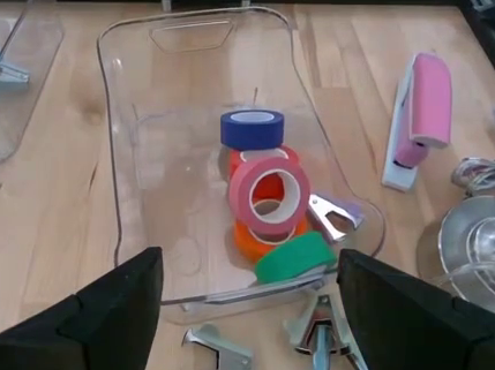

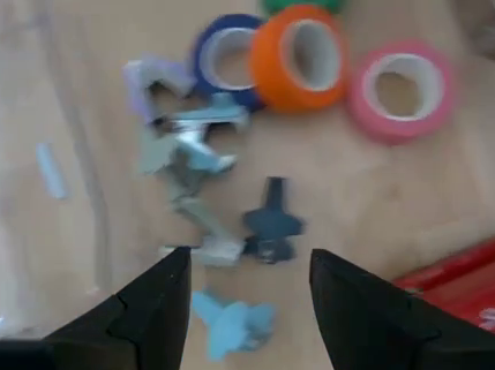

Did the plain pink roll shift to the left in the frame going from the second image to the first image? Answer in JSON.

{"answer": "yes"}

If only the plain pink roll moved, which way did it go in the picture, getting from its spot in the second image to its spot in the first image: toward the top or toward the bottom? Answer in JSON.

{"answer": "toward the bottom"}

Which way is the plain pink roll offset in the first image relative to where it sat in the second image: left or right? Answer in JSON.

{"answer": "left"}

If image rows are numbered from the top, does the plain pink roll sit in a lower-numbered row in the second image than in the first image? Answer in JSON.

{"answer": "yes"}

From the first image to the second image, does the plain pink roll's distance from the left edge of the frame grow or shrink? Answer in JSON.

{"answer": "grow"}

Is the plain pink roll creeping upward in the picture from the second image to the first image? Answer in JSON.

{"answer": "no"}

